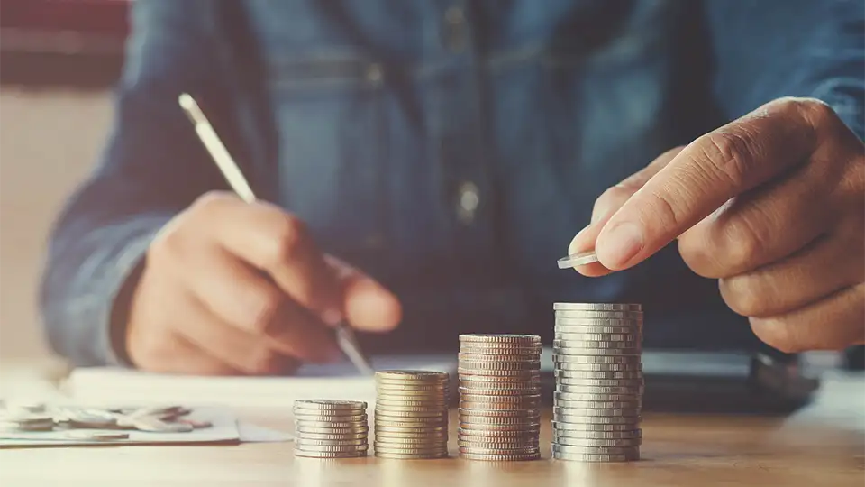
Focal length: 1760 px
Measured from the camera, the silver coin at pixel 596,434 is 47.2 centimetres away.
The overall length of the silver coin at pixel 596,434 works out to 2.4 centimetres.
